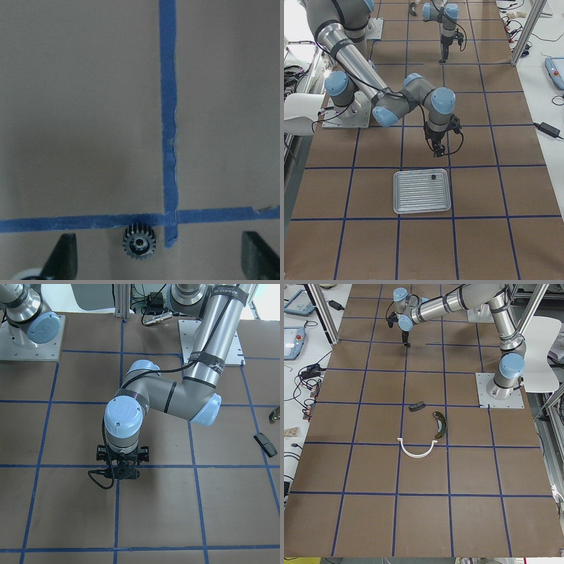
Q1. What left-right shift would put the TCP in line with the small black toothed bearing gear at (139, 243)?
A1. left by 1.1 cm

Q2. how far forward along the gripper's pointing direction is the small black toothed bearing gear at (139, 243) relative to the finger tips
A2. 1.9 cm

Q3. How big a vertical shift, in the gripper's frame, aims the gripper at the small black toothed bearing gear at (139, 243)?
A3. down by 1.3 cm

